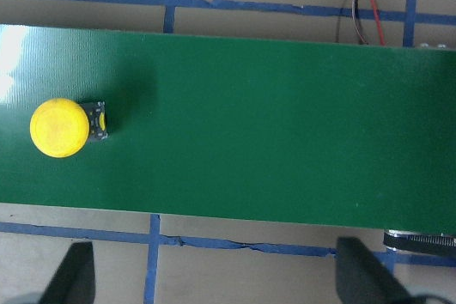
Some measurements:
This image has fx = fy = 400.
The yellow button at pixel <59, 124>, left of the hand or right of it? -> left
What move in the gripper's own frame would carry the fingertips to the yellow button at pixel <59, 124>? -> 4.0 in to the left, 1.3 in up, 5.1 in forward
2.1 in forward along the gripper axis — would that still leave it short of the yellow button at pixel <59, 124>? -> yes
